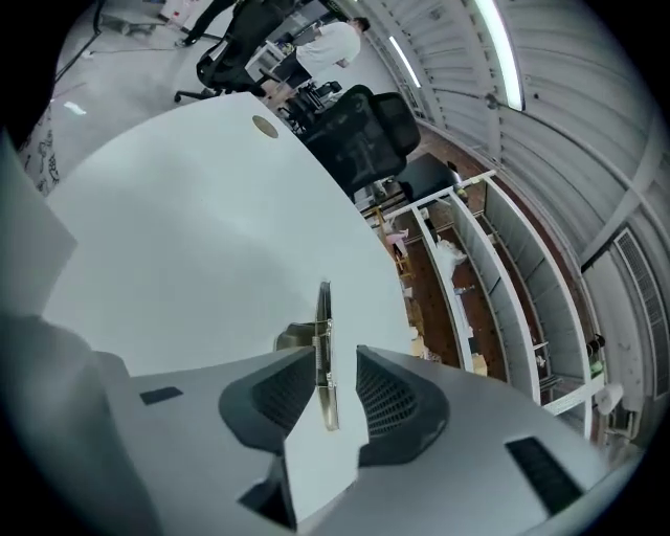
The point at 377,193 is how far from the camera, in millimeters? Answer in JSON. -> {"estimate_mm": 2443}
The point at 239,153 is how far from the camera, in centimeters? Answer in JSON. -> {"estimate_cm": 16.3}
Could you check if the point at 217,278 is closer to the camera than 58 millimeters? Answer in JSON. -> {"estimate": false}
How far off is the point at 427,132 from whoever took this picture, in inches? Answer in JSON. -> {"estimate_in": 115.8}
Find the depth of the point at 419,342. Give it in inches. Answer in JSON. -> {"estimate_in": 42.6}
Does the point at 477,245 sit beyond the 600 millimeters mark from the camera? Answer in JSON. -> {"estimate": true}
